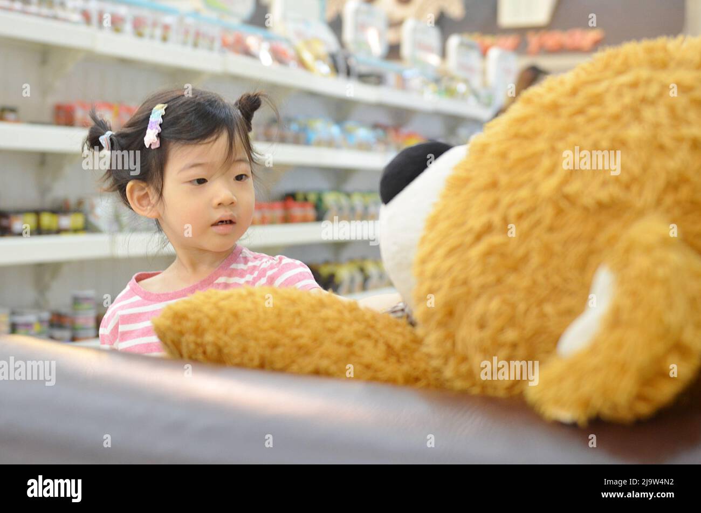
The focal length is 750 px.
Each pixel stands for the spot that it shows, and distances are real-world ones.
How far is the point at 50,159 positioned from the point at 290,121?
57.5 inches

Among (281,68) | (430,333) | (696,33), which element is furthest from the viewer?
(696,33)

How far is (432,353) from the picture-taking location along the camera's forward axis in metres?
0.72

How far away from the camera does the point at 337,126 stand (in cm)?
467

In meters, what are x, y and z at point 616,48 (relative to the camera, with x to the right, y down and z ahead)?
(0.25, -0.20, 0.71)

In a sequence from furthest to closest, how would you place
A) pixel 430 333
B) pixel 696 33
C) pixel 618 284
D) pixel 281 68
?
pixel 696 33 > pixel 281 68 > pixel 430 333 > pixel 618 284

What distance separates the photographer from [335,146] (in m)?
4.54

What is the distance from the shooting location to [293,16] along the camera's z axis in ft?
15.8

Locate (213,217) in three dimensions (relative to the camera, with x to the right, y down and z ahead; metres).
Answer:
(-0.25, -0.07, 1.38)

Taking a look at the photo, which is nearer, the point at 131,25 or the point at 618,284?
the point at 618,284

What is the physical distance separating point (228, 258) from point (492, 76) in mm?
6056

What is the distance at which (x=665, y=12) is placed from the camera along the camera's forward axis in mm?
8617

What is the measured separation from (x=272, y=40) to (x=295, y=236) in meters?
1.12

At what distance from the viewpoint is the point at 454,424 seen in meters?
0.56

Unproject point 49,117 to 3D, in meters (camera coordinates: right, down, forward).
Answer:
(-1.32, -0.61, 3.28)

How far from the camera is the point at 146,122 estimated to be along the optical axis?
1499 mm

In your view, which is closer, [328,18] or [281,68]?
[281,68]

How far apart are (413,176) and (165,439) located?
1.21ft

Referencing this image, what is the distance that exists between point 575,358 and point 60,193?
10.6 feet

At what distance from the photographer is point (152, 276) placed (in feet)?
5.13

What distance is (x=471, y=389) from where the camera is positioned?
2.28 feet

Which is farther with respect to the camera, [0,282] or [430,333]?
[0,282]

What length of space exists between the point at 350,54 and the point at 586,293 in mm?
4568
